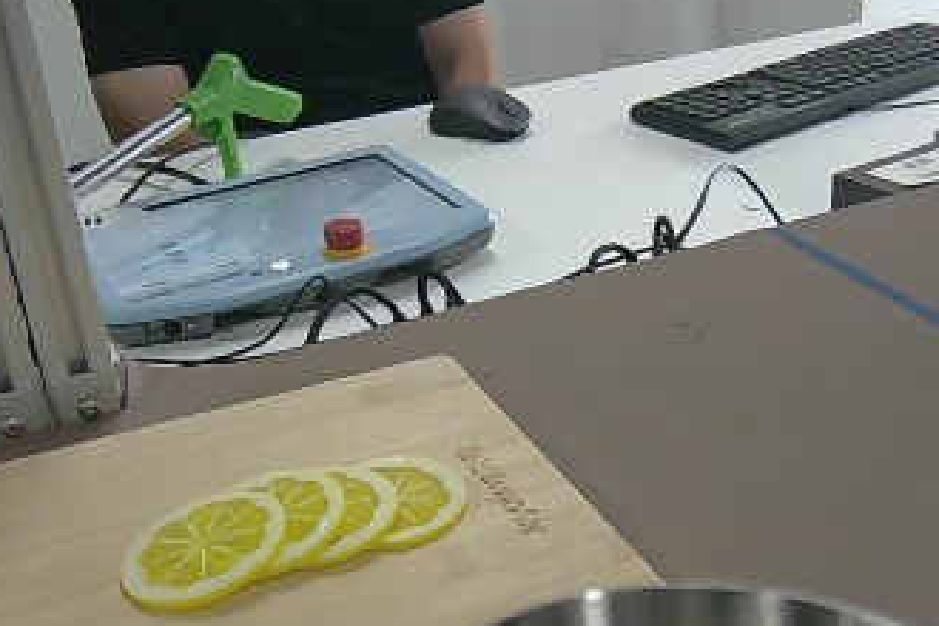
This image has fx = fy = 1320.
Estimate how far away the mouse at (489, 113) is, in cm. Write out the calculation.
True size ≈ 9.6 cm
Edge pixels: (432, 107), (531, 118)
Apparent size = sqrt((531 - 432)^2 + (118 - 107)^2) = 100 px
Depth = focal length * true size / apparent size = 1320 * 9.6 / 100 = 126.7 cm
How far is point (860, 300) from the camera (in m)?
0.673
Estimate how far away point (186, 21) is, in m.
1.452
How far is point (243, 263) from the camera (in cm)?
94.7
